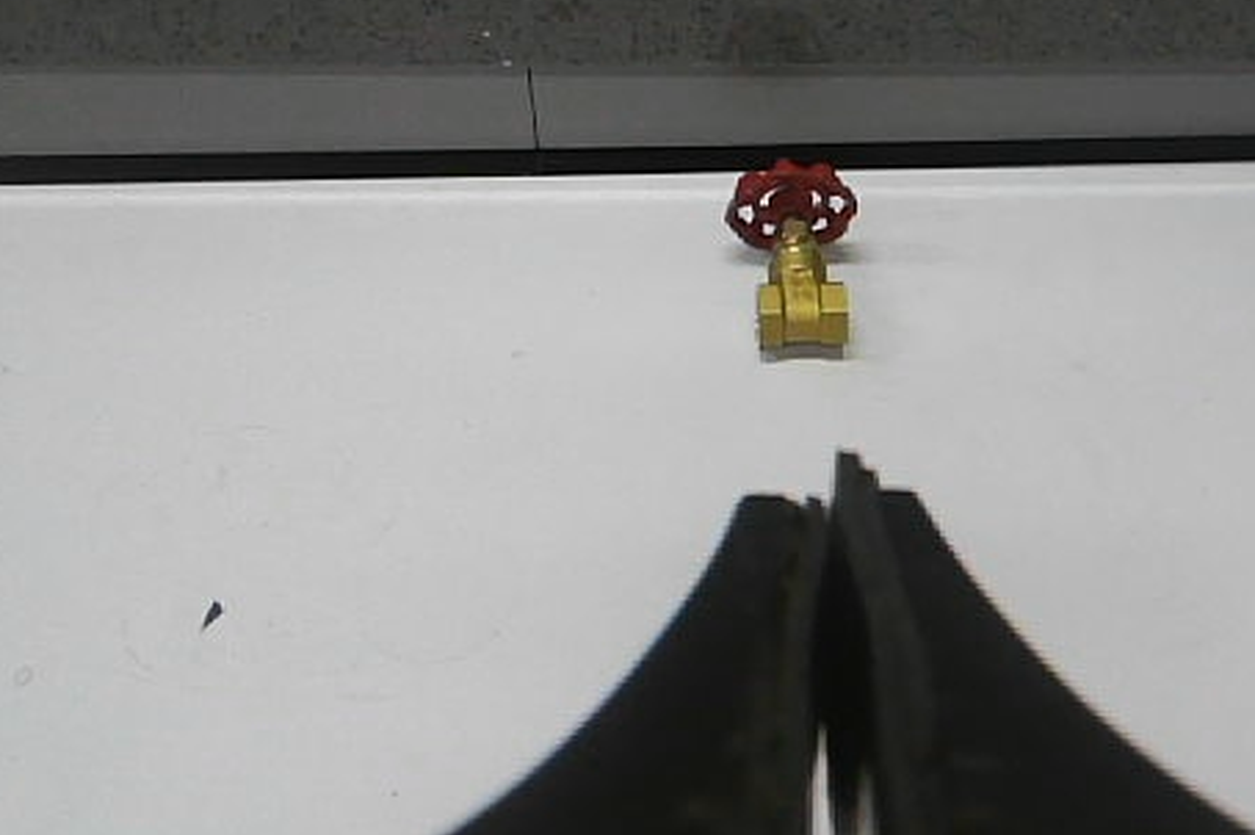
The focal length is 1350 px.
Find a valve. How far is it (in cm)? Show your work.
Position in the image: (794, 208)
Endpoints: (781, 347), (793, 165)
Span in pixels = sqrt((793 - 781)^2 + (347 - 165)^2) = 182 px
True span: about 7.3 cm
Distance = focal length * true span / span in pixels = 1350 * 7.3 / 182 = 54.1 cm
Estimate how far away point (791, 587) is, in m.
0.10
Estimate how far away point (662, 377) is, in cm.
49.9
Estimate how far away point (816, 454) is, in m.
0.47
